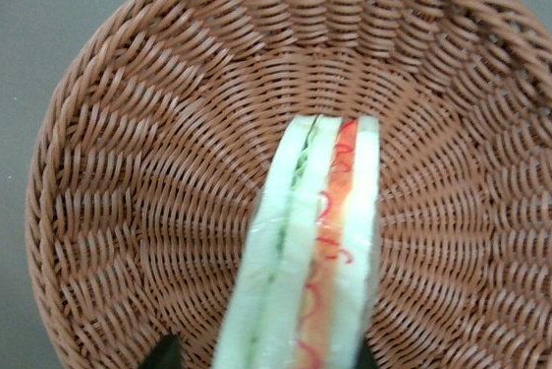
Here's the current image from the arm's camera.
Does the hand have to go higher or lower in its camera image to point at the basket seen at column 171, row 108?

up

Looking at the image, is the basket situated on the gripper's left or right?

left

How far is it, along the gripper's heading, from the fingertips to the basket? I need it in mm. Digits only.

80

